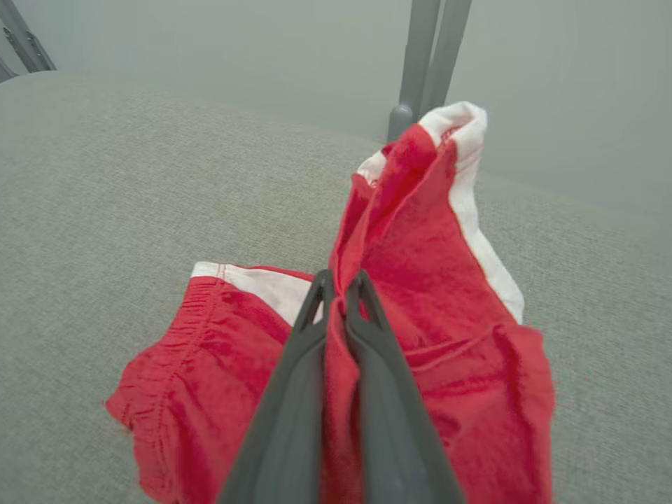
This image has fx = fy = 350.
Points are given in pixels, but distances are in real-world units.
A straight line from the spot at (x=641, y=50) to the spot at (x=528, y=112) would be 14.0 cm long.
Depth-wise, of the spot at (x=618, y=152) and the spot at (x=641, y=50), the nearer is the spot at (x=641, y=50).
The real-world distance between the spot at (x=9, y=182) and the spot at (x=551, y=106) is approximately 64.7 cm.
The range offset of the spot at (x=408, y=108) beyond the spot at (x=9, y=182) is 29.5 cm.
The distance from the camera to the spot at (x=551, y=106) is 48.9 cm.
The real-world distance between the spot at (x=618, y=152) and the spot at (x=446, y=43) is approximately 29.4 cm.
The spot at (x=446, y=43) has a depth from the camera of 48.8 cm.
